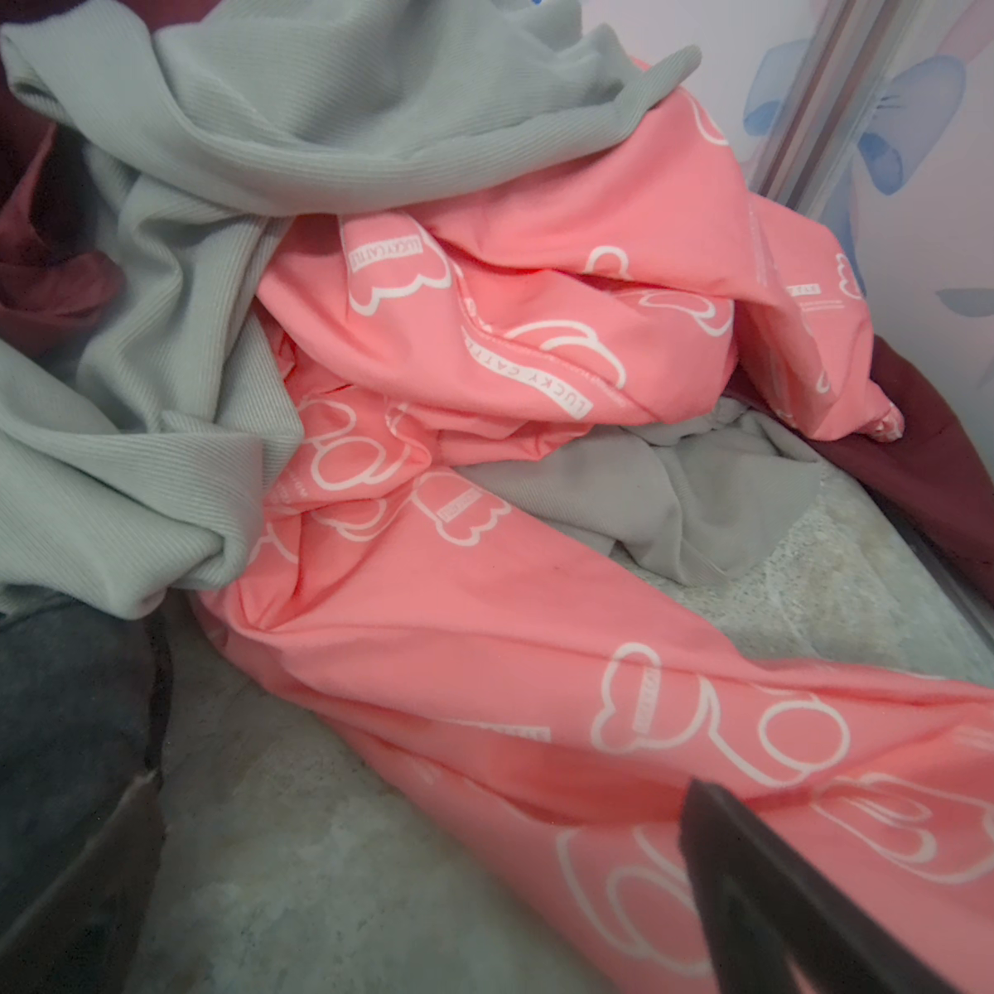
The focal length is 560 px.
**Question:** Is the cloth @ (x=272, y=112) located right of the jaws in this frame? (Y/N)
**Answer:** N

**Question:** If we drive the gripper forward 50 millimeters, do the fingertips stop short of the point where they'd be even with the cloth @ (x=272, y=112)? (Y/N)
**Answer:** Y

